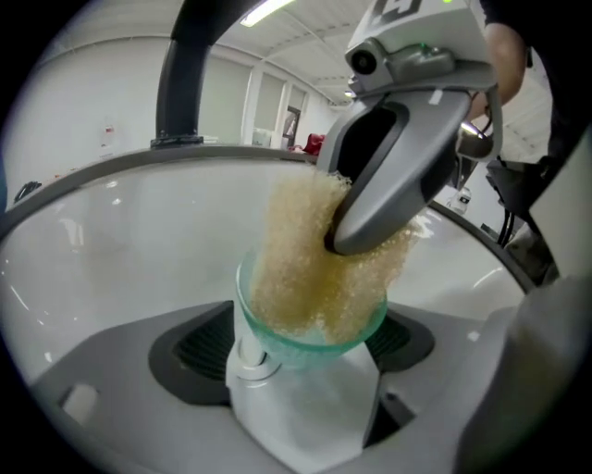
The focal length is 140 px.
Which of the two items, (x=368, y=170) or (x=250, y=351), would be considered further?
(x=250, y=351)

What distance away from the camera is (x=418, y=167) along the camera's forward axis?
1.86 inches

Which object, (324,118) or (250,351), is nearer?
(250,351)

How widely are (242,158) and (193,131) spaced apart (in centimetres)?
5.7

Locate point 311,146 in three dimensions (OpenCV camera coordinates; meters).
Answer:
(0.023, -0.165, 0.231)

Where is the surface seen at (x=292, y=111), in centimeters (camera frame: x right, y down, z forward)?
(-17.6, -367.2, 329.5)

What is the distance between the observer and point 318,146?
227 mm

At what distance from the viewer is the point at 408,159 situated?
5.1 centimetres

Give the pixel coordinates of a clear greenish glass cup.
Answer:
[298, 352]

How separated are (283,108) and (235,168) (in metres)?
4.465

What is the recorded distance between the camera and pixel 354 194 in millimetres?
71

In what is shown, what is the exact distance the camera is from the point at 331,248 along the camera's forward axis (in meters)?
0.079

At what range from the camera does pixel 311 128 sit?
3.805 metres

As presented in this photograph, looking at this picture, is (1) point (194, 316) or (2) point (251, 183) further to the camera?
(2) point (251, 183)

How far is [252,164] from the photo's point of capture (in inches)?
5.17

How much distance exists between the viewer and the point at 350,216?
0.231 ft

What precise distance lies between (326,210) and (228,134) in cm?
366.9
